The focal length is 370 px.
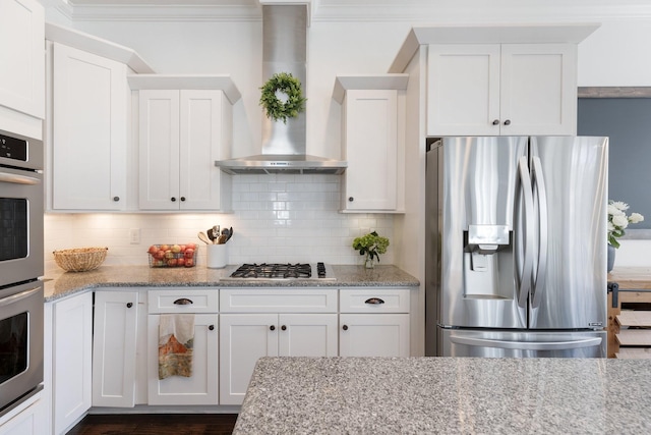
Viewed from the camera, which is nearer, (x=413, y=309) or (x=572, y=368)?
(x=572, y=368)

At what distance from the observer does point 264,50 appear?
2.87 meters

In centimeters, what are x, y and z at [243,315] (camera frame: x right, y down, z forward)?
(-52, 62, 236)

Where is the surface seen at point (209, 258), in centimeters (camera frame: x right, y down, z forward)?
(-89, 31, 284)

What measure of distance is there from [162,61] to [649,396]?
3459mm

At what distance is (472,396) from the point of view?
2.65 ft

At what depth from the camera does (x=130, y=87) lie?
2637 millimetres

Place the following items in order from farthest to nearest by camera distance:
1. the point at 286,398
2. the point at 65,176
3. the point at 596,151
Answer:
1. the point at 65,176
2. the point at 596,151
3. the point at 286,398

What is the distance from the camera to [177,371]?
7.57 feet

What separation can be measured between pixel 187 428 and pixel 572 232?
256 cm

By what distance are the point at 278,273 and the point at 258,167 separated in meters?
0.74

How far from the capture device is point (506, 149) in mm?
2043

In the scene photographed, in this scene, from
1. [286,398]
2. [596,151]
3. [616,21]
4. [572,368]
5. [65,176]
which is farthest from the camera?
[616,21]

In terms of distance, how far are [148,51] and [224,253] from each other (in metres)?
1.77

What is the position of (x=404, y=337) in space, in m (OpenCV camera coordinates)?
(0.51, 0.77, 2.38)

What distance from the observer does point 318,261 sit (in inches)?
122

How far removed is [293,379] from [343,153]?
2.17 m

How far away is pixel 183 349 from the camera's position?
90.9 inches

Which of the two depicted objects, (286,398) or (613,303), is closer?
(286,398)

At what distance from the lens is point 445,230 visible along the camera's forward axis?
209 cm

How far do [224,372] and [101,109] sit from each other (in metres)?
1.92

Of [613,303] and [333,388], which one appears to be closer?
[333,388]

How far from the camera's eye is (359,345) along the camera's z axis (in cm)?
238
